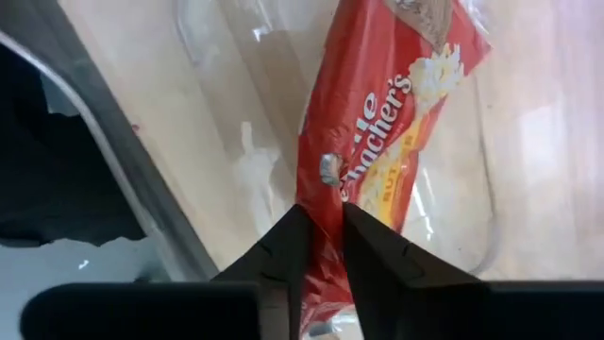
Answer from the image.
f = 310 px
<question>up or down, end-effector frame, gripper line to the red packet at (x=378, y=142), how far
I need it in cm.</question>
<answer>up by 2.8 centimeters</answer>
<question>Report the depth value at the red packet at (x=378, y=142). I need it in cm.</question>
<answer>10.3 centimeters</answer>
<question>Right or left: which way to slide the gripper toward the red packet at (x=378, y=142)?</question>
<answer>right</answer>
